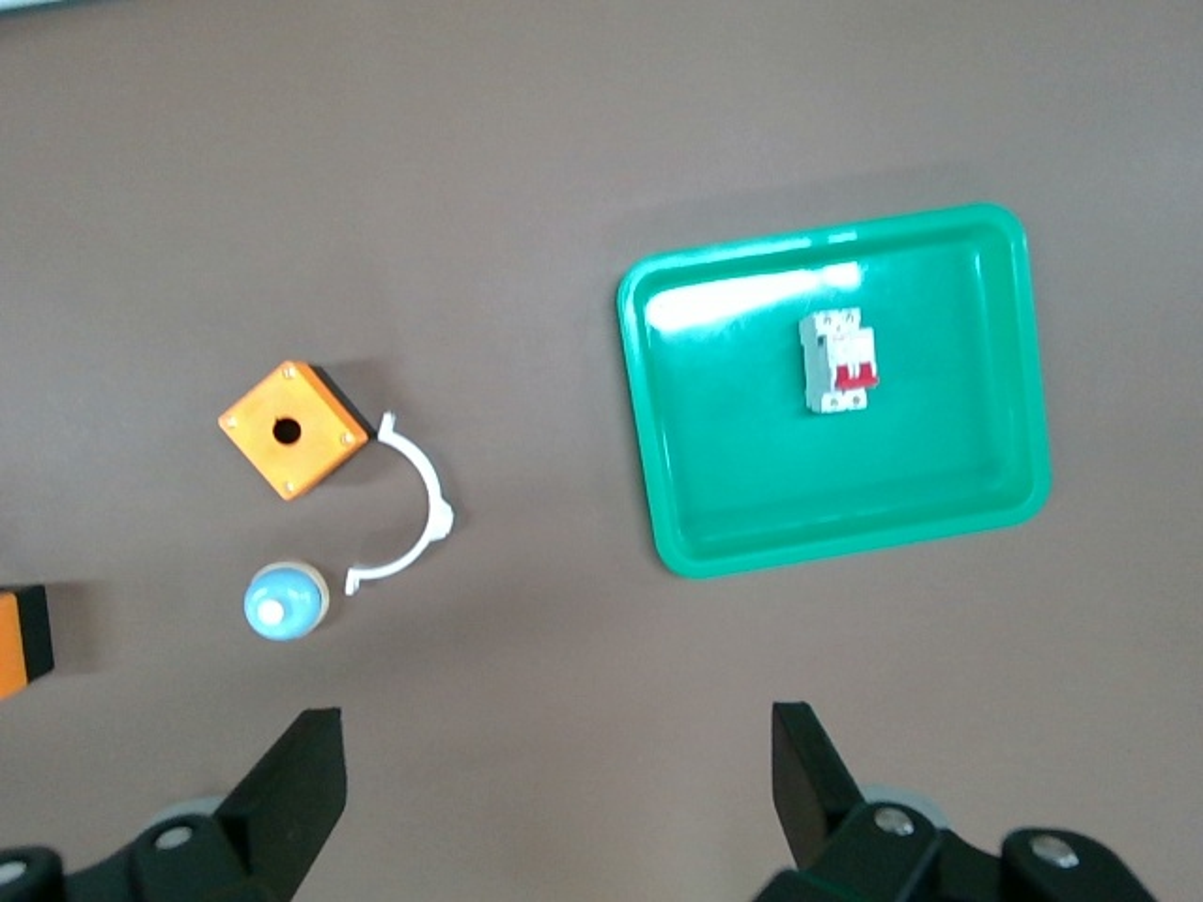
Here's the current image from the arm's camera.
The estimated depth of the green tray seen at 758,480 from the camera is 61 centimetres.
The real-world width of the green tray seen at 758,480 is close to 33 centimetres.
